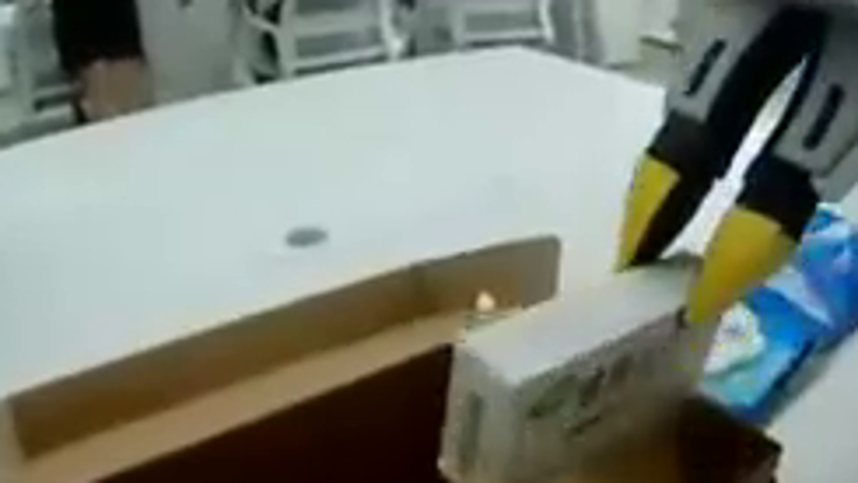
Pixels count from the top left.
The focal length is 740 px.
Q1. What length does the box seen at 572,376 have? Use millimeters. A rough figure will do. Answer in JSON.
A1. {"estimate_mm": 96}

